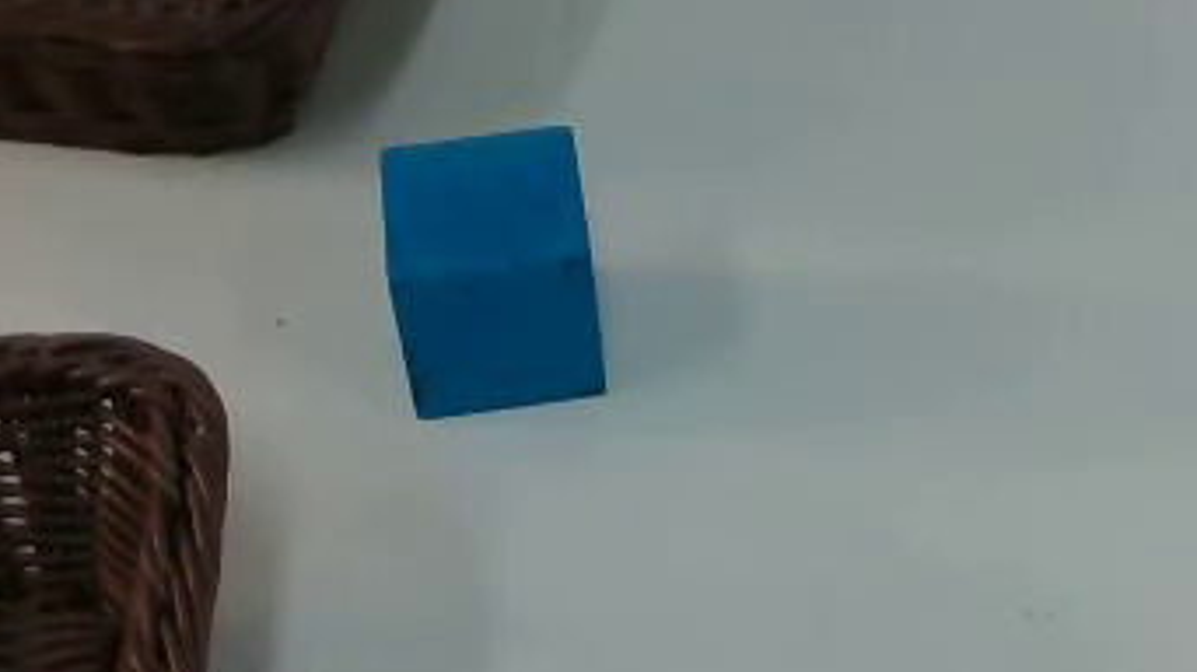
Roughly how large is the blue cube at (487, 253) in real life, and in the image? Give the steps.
Actual span ≈ 6.6 cm
Edge pixels: (471, 140), (509, 403)
Span in the image = √((509 − 471)² + (403 − 140)²) = 266 px
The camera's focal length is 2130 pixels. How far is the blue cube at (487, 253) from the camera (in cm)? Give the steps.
Depth = focal length × actual span ÷ span in the image = 2130 × 6.6 ÷ 266 = 52.8 cm
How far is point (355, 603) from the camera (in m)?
0.500
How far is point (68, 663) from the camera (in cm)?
47.7
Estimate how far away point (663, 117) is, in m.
0.609
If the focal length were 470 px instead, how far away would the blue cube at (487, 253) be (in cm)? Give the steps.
Depth = focal length × actual span ÷ span in the image = 470 × 6.6 ÷ 266 = 11.7 cm
